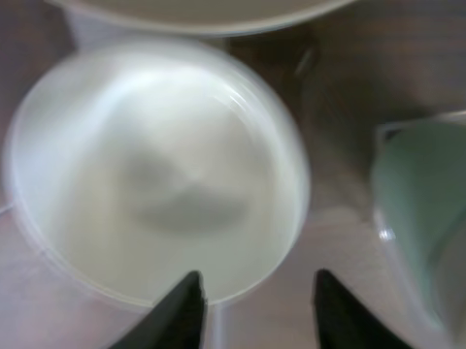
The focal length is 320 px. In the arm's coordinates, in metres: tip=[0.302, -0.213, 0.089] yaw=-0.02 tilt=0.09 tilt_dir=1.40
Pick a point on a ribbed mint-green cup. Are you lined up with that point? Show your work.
Ribbed mint-green cup: at (446, 164)
Going straight down, the gripper lands at: (258, 177)
Gap right in the picture: about 0.068 m
Gap up in the picture: about 0.030 m
Picture right, in the arm's axes = (cos(yaw), sin(yaw)) = (cos(-0.02), sin(-0.02)) = (1.000, -0.020)
Picture up, in the arm's axes = (-sin(yaw), cos(yaw)) = (0.020, 1.000)
Move = gap right * picture right + gap up * picture up = 0.068 * (1.000, -0.020) + 0.030 * (0.020, 1.000) = (0.069, 0.029) m
Target = tip + move = (0.302, -0.213) + (0.069, 0.029) = (0.371, -0.184) m
Distance to move = sqrt(0.069^2 + 0.029^2) = 0.075 m
Lined up (within 0.02 m)? 0.075 >= 0.02, so no
